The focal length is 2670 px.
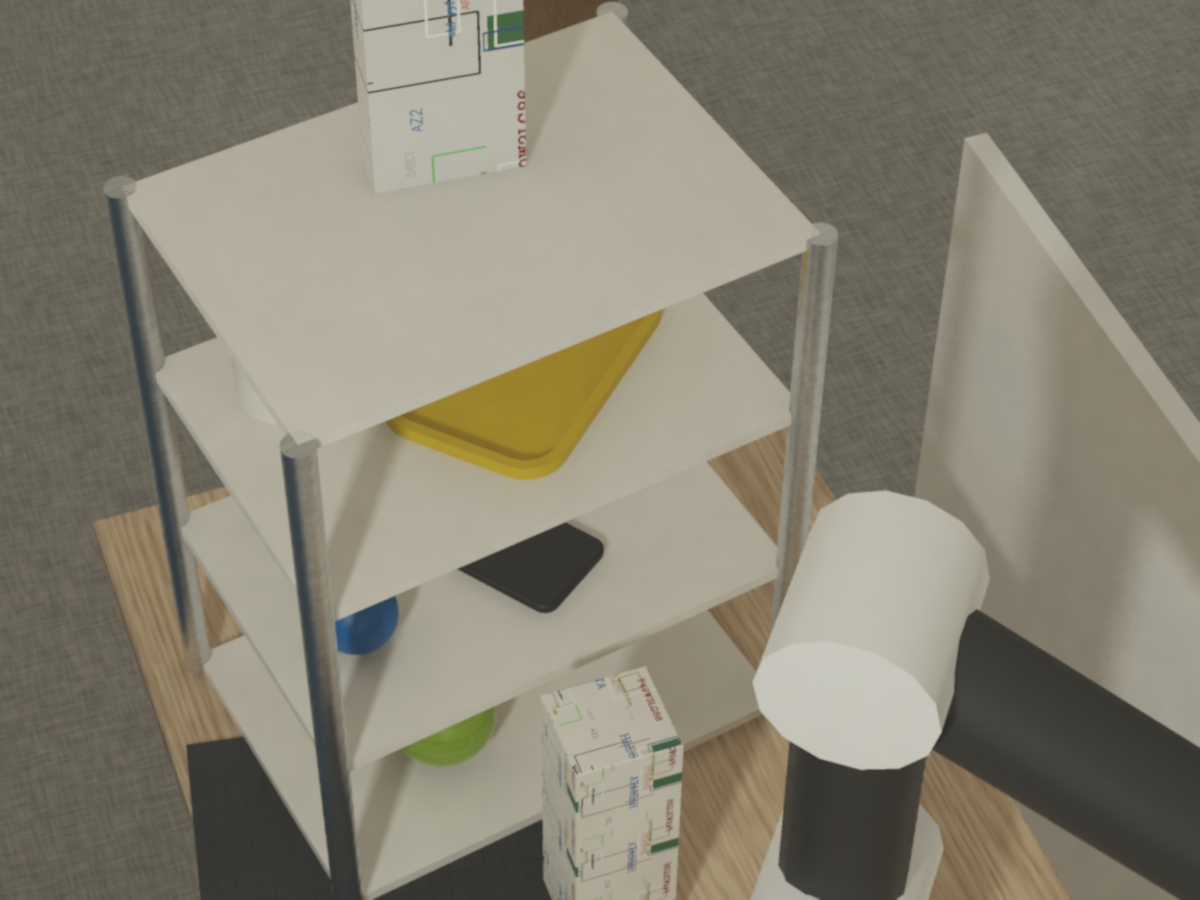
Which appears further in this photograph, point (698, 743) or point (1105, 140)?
point (1105, 140)

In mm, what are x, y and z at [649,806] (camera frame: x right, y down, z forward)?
(32, 230, 1726)

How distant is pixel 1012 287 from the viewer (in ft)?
7.09

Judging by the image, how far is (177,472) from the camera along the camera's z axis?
183.7cm

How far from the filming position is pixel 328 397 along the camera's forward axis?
1.53 m

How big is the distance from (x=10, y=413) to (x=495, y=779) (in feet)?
4.56

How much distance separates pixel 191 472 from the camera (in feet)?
10.08

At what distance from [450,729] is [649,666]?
0.18 metres

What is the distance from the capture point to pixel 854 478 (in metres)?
3.07

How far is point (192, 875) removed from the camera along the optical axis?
2697 millimetres

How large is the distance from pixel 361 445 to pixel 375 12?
0.30 meters

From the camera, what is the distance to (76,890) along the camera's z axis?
8.805ft

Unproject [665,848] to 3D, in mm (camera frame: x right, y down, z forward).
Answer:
(43, 264, 1769)

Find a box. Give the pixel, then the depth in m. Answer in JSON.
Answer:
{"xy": [610, 791], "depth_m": 1.699}

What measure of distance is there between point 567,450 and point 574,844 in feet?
0.84

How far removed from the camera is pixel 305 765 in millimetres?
1926

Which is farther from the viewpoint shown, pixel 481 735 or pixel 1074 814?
pixel 481 735

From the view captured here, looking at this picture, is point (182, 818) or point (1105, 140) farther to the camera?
point (1105, 140)
